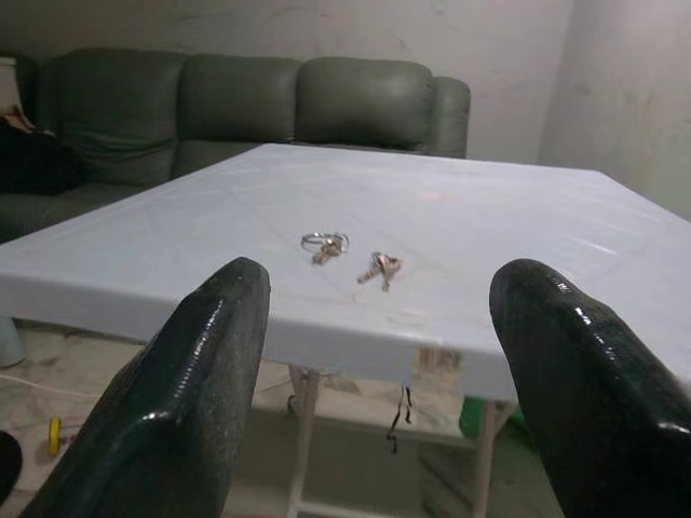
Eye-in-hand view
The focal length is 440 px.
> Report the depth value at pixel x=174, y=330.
Pixel x=174, y=330 sits about 0.067 meters away.
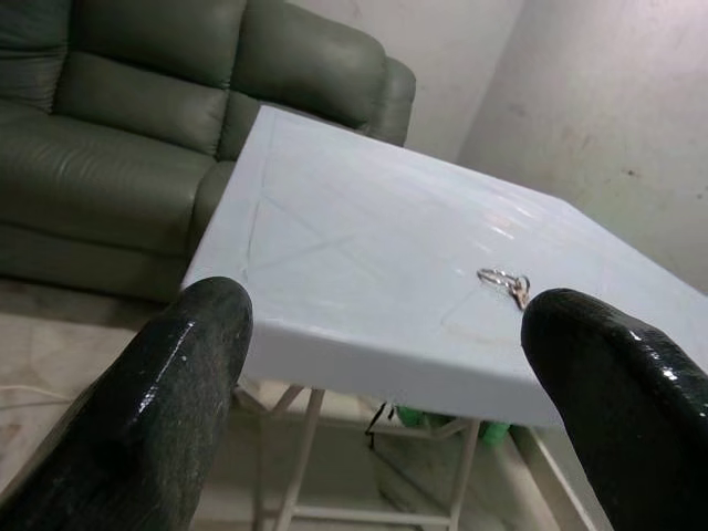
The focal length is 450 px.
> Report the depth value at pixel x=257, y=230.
Pixel x=257, y=230 sits about 0.367 meters away.
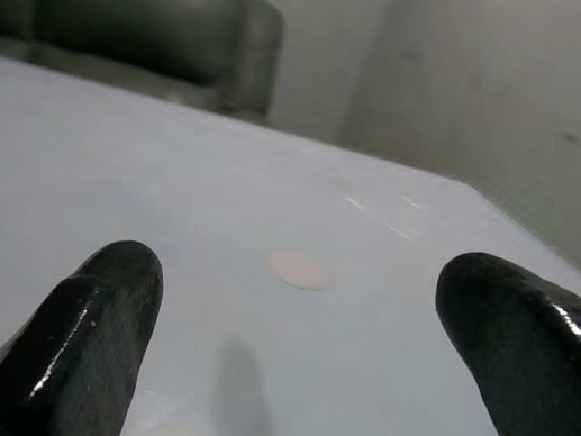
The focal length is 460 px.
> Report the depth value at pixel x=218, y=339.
Pixel x=218, y=339 sits about 0.206 meters away.
